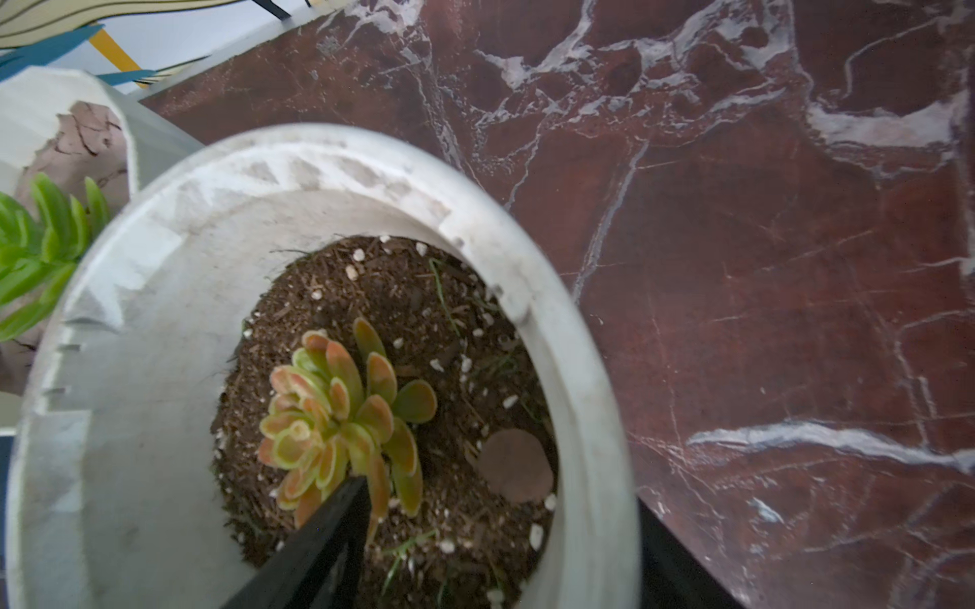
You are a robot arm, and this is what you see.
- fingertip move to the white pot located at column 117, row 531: Left 0.115 m, down 0.022 m, forward 0.003 m.
